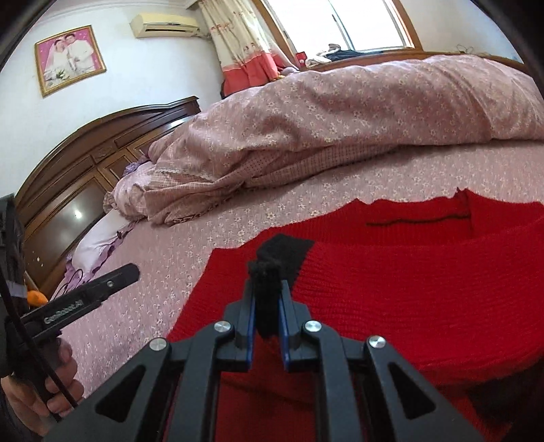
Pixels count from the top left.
The red knitted sweater at x=390, y=289 and the surface at x=368, y=137: which of them is farther from the lens?
A: the surface at x=368, y=137
B: the red knitted sweater at x=390, y=289
A: the surface at x=368, y=137
How much distance separates the camera from the surface at x=334, y=310?
A: 6.2 cm
B: 12.0 cm
B: 12.0 cm
Identify whichever of the surface at x=325, y=128 and the surface at x=440, y=231 lies farther from the camera.
A: the surface at x=325, y=128
B: the surface at x=440, y=231
A: the surface at x=325, y=128
The surface at x=290, y=233 or the surface at x=219, y=199, farther from camera?
A: the surface at x=219, y=199
B: the surface at x=290, y=233
A: the surface at x=219, y=199
Please compute the straight-line distance between the surface at x=290, y=233 and the red knitted sweater at x=390, y=289.
A: 8.8 cm
B: 13.9 cm
B: 13.9 cm
camera to the surface at x=421, y=116 distance pls
A: 33.9 cm
B: 13.9 cm
C: 21.7 cm
D: 8.9 cm
C: 21.7 cm
